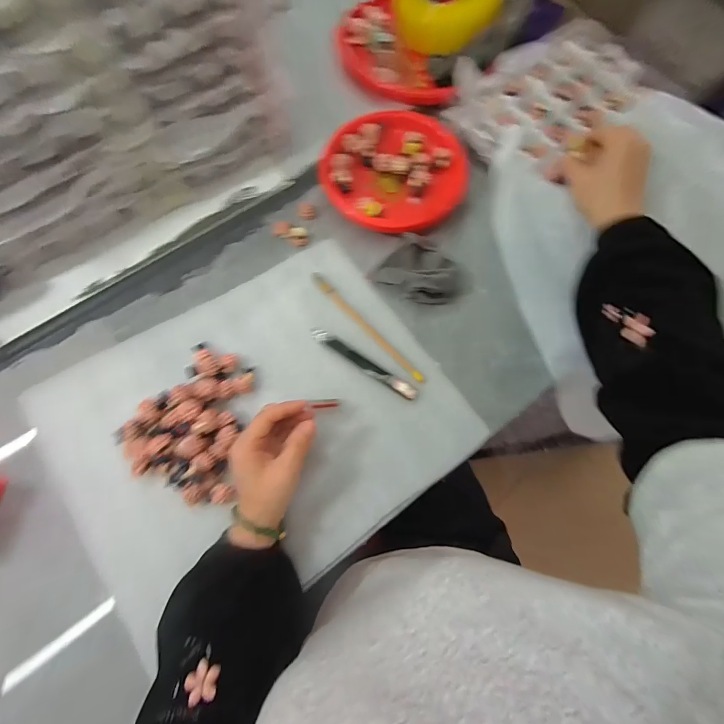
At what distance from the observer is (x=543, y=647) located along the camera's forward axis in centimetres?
20.9

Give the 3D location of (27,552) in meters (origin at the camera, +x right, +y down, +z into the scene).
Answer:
(-0.342, 0.195, 0.361)

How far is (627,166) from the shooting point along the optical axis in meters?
0.350

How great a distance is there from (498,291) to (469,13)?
0.436 metres

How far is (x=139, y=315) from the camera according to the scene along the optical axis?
0.432 meters

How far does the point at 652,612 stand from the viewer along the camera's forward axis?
194 millimetres

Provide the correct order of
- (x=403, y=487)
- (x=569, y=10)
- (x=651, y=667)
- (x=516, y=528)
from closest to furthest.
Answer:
(x=651, y=667) → (x=403, y=487) → (x=516, y=528) → (x=569, y=10)

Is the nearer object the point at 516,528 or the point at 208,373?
the point at 208,373

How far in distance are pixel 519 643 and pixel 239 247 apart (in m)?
0.474

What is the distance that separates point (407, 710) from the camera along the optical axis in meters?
0.207

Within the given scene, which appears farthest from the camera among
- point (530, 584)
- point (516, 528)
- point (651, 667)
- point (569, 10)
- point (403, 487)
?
point (569, 10)

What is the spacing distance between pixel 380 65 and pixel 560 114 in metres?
0.275

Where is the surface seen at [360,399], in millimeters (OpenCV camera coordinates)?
(-2, 42, 395)

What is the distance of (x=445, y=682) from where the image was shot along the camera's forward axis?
0.700 ft

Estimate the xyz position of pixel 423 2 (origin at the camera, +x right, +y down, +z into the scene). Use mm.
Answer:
(91, -532, 522)

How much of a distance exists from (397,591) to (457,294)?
0.320 metres

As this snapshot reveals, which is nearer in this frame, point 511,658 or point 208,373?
point 511,658

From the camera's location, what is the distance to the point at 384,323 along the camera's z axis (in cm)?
42.3

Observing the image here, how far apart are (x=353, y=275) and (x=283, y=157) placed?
21.4 centimetres

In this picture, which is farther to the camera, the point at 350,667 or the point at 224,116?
the point at 224,116

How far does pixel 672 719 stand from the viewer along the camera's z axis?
0.160 m

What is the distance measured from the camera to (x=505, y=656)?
21.3 cm

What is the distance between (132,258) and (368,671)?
19.74 inches
